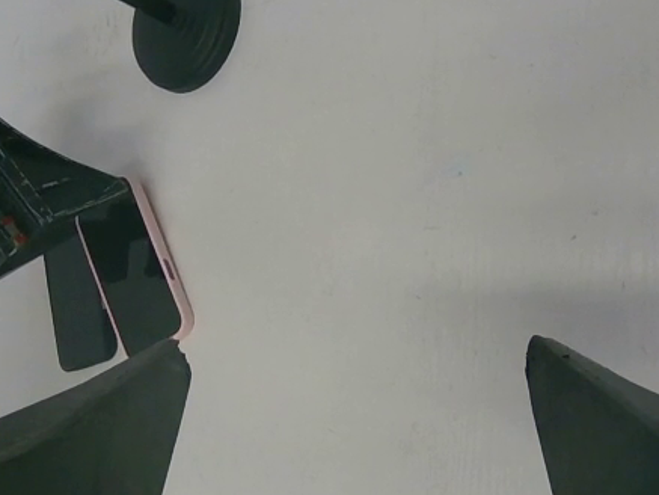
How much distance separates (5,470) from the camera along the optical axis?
2.98 inches

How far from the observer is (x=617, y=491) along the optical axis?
0.301ft

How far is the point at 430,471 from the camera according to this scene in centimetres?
34.5

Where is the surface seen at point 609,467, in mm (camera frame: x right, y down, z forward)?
(48, 37, 95)

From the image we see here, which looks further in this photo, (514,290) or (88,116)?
(88,116)

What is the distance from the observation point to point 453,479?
13.23 inches

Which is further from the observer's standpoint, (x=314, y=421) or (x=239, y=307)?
(x=239, y=307)

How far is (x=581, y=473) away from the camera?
0.107 m

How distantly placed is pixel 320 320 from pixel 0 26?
0.538 metres

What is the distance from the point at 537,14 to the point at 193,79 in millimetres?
267

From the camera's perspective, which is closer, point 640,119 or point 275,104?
point 640,119

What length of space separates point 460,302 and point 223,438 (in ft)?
0.714

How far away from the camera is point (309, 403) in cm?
39.9

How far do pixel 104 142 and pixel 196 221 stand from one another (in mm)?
146

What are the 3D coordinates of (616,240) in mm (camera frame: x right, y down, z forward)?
(149, -4, 297)

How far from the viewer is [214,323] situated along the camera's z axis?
457 mm

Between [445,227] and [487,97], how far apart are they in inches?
3.12

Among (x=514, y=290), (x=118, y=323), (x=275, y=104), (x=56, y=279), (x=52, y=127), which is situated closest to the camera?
(x=514, y=290)

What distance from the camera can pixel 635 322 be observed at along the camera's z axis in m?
0.288

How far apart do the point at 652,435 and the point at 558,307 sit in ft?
0.795

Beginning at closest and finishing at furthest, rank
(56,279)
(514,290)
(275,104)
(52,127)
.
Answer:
(514,290)
(275,104)
(56,279)
(52,127)

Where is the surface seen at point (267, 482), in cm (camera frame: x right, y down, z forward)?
(-4.4, 16.9, 41.6)

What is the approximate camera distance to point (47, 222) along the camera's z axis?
0.394 m
